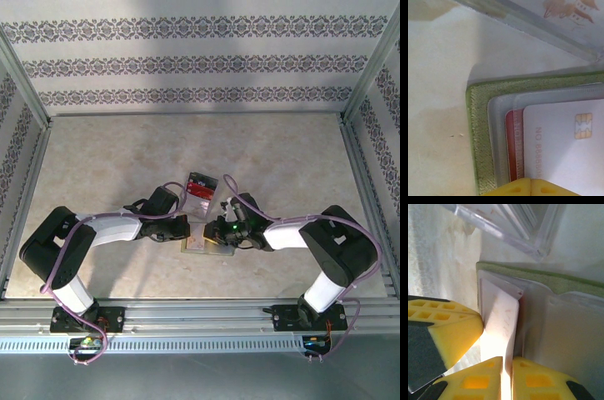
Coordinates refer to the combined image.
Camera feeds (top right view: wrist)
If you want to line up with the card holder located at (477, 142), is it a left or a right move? Left.
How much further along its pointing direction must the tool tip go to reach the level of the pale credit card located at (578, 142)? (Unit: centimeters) 1.2 cm.
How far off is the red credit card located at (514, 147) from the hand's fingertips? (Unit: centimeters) 2.1 cm.
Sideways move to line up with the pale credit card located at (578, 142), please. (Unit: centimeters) Right: 2.0 cm.
